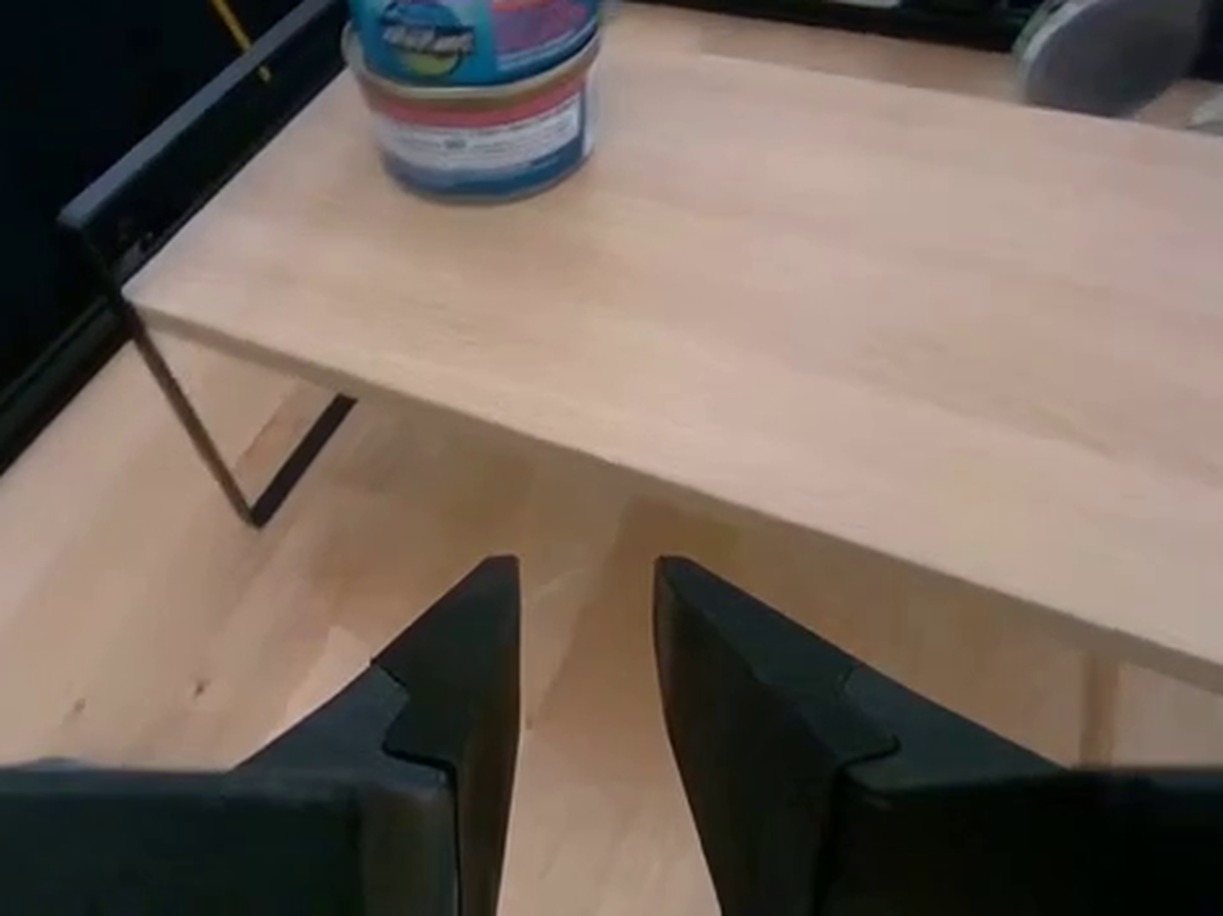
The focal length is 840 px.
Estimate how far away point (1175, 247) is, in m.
0.248
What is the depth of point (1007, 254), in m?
0.253
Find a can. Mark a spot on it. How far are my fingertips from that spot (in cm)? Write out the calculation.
Where the fingertips would meet: at (578, 605), depth ≈ 11.0 cm
Can: at (451, 34), depth ≈ 24.3 cm
Forward = object depth − fingertip depth = 24.3 − 11.0 = 13.3 cm
Right of the fingertips ≈ -2.4 cm
Down from the fingertips ≈ -14.3 cm
Distance = √(forward² + right² + down²) = √(13.3² + (-2.4)² + (-14.3)²) = 19.7 cm
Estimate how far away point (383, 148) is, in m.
0.291
